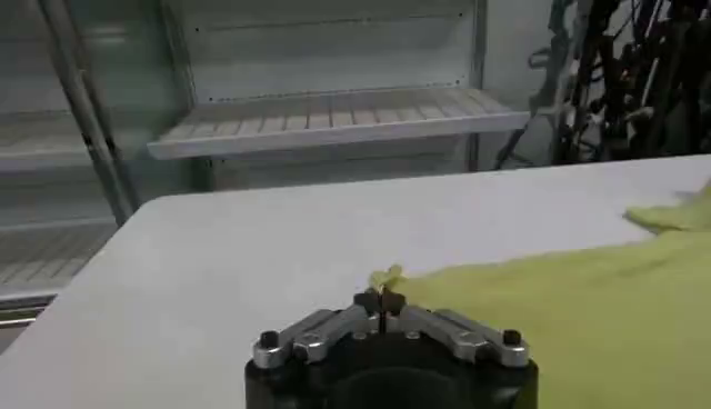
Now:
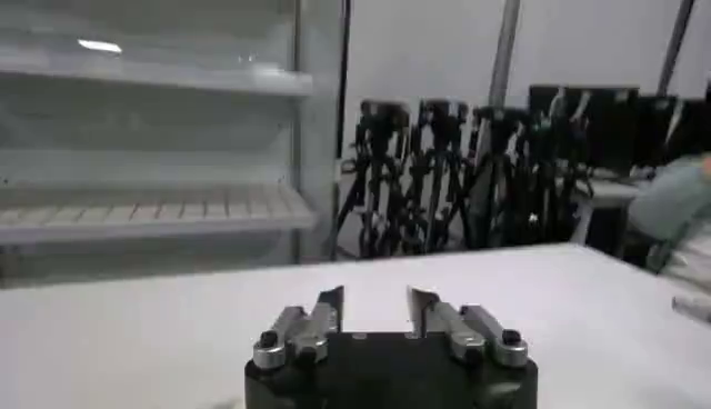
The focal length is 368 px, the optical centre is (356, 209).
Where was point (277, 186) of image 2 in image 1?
[456, 86]
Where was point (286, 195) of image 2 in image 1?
[474, 94]
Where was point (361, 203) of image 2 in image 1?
[549, 103]
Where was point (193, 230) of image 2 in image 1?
[397, 135]
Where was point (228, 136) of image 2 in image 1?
[404, 31]
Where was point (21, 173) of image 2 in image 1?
[220, 90]
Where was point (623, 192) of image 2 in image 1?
out of view
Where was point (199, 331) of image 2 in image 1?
[557, 232]
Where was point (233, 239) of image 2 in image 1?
[409, 148]
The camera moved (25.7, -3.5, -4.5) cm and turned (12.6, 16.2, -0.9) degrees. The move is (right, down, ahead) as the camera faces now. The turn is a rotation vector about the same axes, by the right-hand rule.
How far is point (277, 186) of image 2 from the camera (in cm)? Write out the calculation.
In image 1: (456, 86)
Lens distortion: small
With the camera's turn undone = (456, 86) rotated by (-12.6, -16.2, 0.9) degrees = (348, 175)
Parallax in x = 348 - 277 = 71 px
Pixels from centre = 348 - 356 = -8 px
Depth = (focal length · move right - pixels from centre · move ahead) / parallax = (368 · 25.7 - (-8) · (-4.5)) / 71 = (9457.6 - 36) / 71 = 9421.6 / 71 = 132.7 cm
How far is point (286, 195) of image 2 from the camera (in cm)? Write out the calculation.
In image 1: (474, 94)
Lens distortion: small
With the camera's turn undone = (474, 94) rotated by (-12.6, -16.2, 0.9) degrees = (364, 183)
Parallax in x = 364 - 286 = 78 px
Pixels from centre = 364 - 356 = 8 px
Depth = (focal length · move right - pixels from centre · move ahead) / parallax = (368 · 25.7 - 8 · (-4.5)) / 78 = (9457.6 - (-36)) / 78 = 9493.6 / 78 = 121.7 cm
